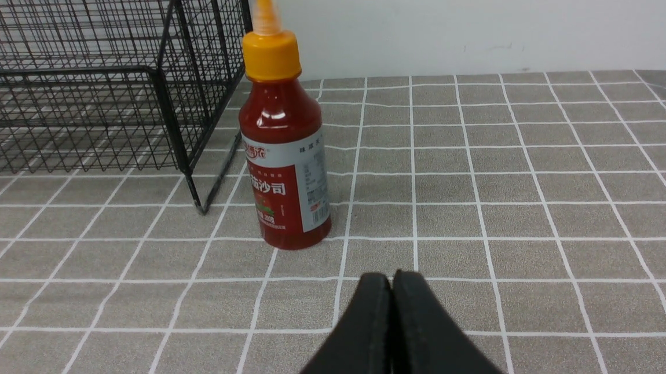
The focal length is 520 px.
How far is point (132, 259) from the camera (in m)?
0.366
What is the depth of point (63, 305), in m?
0.334
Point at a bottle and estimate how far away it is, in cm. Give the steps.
Position in the image: (279, 112)
Edges: (239, 121), (320, 108)
Size in the image = sqrt((320 - 239)^2 + (121 - 108)^2) = 82 px
True size: about 5.0 cm
Depth = focal length * true size / size in the image = 520 * 5.0 / 82 = 31.7 cm
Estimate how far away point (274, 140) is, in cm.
31.4
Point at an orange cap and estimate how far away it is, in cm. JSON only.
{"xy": [269, 43], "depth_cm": 29.4}
